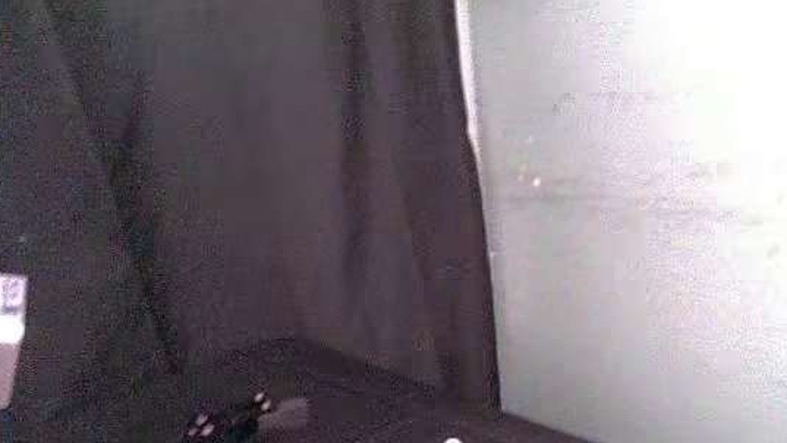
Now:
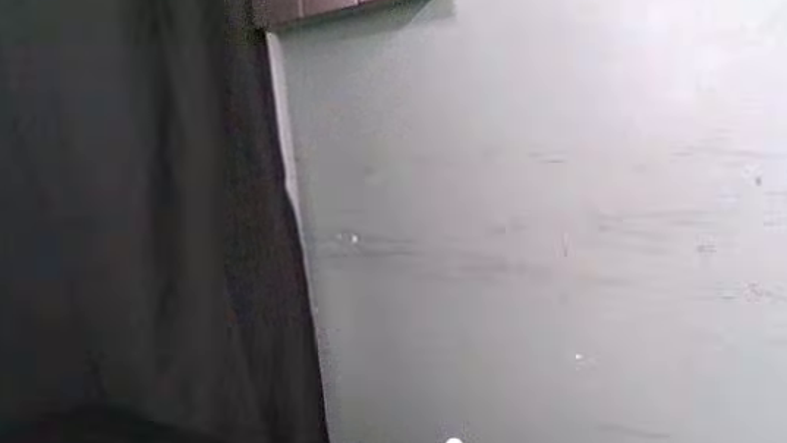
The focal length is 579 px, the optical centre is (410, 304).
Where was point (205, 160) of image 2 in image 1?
[392, 106]
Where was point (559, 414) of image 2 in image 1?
[755, 372]
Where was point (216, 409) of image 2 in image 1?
[396, 345]
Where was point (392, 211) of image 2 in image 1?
[578, 154]
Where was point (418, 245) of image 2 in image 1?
[606, 189]
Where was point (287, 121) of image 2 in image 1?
[470, 61]
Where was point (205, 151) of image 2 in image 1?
[392, 97]
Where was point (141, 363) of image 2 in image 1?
[332, 300]
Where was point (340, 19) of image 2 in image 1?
out of view
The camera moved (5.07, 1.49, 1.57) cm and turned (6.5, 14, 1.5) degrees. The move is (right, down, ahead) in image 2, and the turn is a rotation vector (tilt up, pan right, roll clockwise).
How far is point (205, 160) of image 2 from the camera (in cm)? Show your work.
Match in image 1: (392, 106)
Lens distortion: small
Corrected for the turn = (392, 106) rotated by (-6.5, -14, -1.5) degrees = (245, 173)
Shift in x = 245 - 205 = 40 px
Pixels from centre = 245 - 410 = -165 px
Depth = (focal length * move right - pixels from centre * move ahead) / shift = (579 * 5.07 - (-165) * 1.57) / 40 = (2935.53 - (-259.05)) / 40 = 3194.58 / 40 = 79.9 cm
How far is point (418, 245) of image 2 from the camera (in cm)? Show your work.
Match in image 1: (606, 189)
Lens distortion: small
Corrected for the turn = (606, 189) rotated by (-6.5, -14, -1.5) degrees = (454, 257)
Shift in x = 454 - 418 = 36 px
Pixels from centre = 454 - 410 = 44 px
Depth = (focal length * move right - pixels from centre * move ahead) / shift = (579 * 5.07 - 44 * 1.57) / 36 = (2935.53 - 69.08) / 36 = 2866.45 / 36 = 79.6 cm
